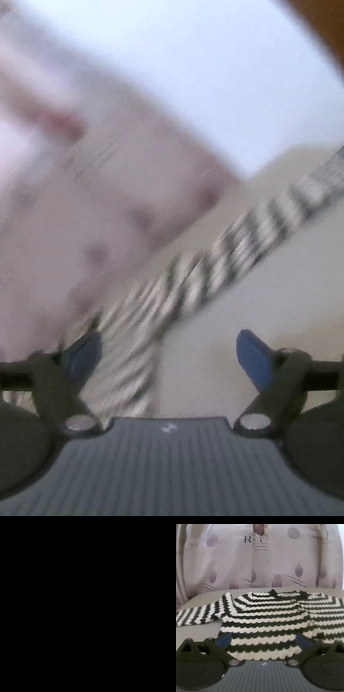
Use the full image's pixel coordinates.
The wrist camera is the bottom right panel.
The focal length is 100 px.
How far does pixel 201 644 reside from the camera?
8.3 cm

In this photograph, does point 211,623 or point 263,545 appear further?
point 263,545

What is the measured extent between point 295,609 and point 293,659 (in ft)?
0.920

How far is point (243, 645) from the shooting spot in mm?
202

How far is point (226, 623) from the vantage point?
0.264 metres

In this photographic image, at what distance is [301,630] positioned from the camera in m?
0.233

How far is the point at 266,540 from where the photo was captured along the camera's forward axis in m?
0.481

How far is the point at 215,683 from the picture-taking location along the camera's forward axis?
4.0 centimetres

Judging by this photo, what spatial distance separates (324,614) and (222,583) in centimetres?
57.5

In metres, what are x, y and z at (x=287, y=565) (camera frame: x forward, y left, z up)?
(0.576, -0.169, 0.261)

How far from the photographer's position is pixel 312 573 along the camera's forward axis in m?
0.600

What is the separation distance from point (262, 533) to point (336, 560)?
56.3 centimetres

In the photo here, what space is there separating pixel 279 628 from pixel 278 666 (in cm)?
19.2

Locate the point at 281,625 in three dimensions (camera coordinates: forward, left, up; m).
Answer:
(0.257, -0.054, -0.044)

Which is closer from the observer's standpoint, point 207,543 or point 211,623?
point 211,623

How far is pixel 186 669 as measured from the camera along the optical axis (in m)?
0.043

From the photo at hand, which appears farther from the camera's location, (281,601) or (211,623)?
(281,601)

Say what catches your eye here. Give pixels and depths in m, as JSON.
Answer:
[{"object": "grey cushion", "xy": [184, 634], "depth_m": 0.222}, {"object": "pale curtain", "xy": [224, 566], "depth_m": 0.559}, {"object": "black-and-white striped knitted cardigan", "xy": [265, 624], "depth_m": 0.263}]
